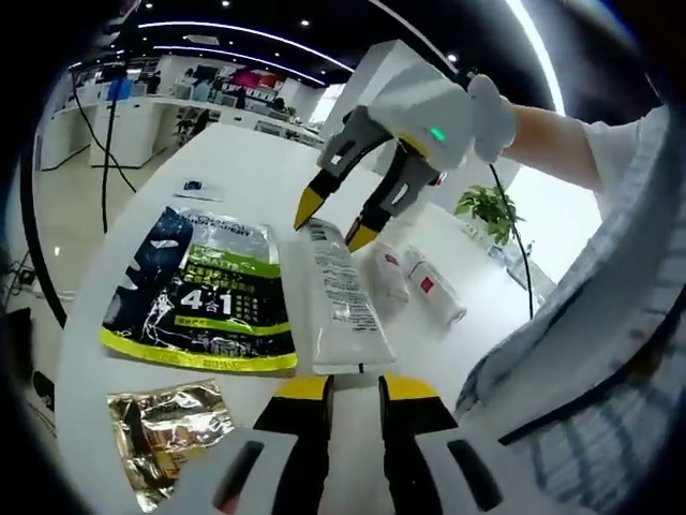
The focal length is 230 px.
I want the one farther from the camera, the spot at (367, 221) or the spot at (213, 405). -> the spot at (367, 221)
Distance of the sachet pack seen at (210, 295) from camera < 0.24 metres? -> yes
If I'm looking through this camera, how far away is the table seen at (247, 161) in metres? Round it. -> 0.37 metres
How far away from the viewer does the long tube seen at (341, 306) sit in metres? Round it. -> 0.15 metres
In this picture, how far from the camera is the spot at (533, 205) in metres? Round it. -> 1.80 metres
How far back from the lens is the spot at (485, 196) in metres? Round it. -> 1.06 metres
